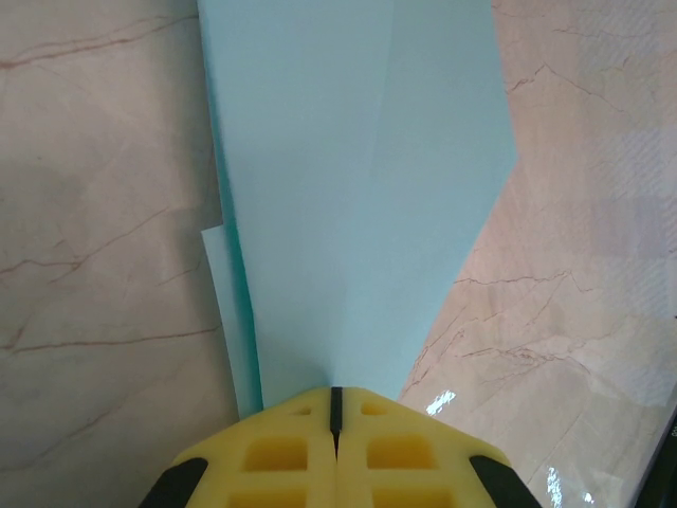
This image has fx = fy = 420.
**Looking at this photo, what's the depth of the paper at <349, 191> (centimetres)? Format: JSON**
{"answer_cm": 9.5}

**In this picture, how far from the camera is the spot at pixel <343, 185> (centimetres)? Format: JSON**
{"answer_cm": 9.4}

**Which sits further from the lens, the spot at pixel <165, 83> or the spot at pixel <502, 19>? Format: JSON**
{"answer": "spot at pixel <502, 19>"}

